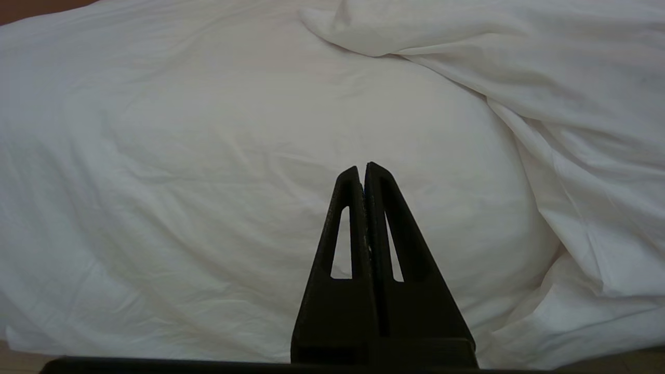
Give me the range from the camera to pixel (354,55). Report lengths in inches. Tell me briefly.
Depth: 22.0 inches.

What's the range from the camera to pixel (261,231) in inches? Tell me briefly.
About 16.6 inches from the camera.

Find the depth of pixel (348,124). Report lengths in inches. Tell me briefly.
Close to 16.8 inches.

